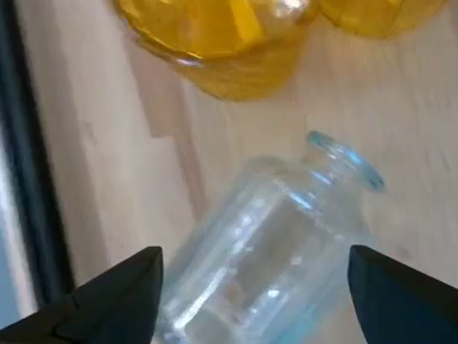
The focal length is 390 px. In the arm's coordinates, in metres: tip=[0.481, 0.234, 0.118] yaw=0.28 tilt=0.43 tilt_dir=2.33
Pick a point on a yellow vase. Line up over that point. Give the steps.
Yellow vase: at (377, 8)
Where the gripper would land: (281, 241)
Gap right in the picture ≈ 0.041 m
Gap up in the picture ≈ 0.092 m
Picture right, in the arm's axes = (cos(yaw), sin(yaw)) = (cos(0.28), sin(0.28)) = (0.961, 0.276)
Picture up, in the arm's axes = (-sin(yaw), cos(yaw)) = (-0.276, 0.961)
Move = gap right * picture right + gap up * picture up = 0.041 * (0.961, 0.276) + 0.092 * (-0.276, 0.961) = (0.014, 0.100) m
Goal = tip + move = (0.481, 0.234) + (0.014, 0.100) = (0.495, 0.334) m
Distance to move = sqrt(0.014^2 + 0.100^2) = 0.101 m
Lined up before moving (within 0.02 m)? 0.101 >= 0.02, so no
